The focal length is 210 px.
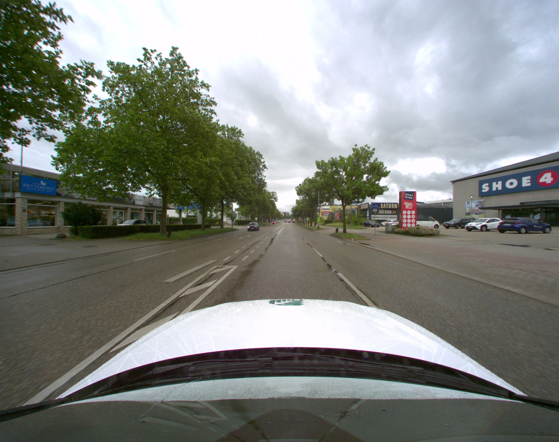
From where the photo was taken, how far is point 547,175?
3280cm

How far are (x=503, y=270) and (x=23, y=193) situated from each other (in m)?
32.6

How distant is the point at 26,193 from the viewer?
19103mm

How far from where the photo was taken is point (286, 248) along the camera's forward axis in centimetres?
1151

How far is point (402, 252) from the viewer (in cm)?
970

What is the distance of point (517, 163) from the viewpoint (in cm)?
3905

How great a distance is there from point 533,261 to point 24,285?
14853 mm

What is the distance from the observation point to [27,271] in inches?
273

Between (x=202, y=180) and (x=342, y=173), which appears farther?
(x=342, y=173)

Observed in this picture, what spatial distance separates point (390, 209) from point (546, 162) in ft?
90.3

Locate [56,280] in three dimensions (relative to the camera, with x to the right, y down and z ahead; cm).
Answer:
(-625, 165, 576)

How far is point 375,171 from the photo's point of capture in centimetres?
1819

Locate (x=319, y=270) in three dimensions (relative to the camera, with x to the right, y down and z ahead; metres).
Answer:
(1.11, 1.55, 6.52)

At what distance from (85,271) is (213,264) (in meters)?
3.93

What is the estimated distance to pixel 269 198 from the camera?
236 ft

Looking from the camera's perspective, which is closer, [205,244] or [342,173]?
[205,244]

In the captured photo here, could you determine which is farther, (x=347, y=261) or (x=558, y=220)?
(x=558, y=220)

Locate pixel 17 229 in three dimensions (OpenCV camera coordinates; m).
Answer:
(-23.90, 0.83, 18.77)

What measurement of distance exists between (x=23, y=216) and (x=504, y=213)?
67281mm

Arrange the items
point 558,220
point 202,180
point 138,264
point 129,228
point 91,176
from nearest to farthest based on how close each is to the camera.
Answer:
1. point 138,264
2. point 91,176
3. point 202,180
4. point 129,228
5. point 558,220

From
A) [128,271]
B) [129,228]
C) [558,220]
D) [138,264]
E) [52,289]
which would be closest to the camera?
[52,289]

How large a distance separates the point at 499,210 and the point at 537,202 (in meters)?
5.50

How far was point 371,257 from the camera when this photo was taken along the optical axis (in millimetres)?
8565
